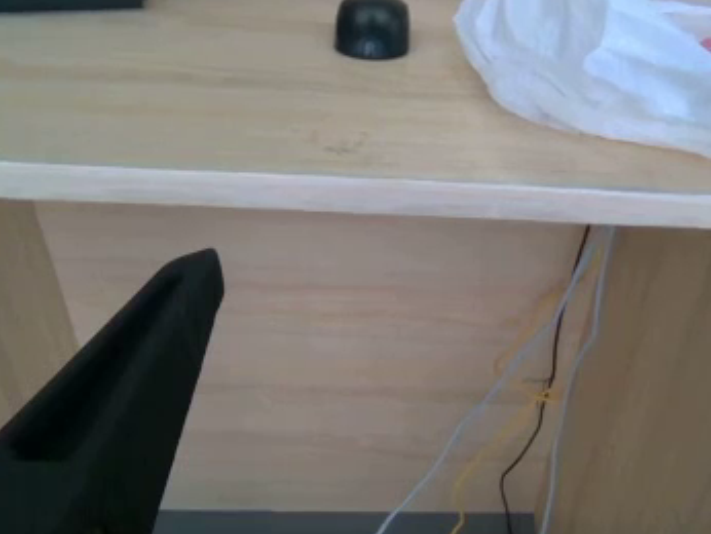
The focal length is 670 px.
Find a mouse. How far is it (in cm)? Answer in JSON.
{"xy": [368, 19], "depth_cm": 43.0}
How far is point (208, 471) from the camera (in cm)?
113.6
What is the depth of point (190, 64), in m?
0.41
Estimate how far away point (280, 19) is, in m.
0.48
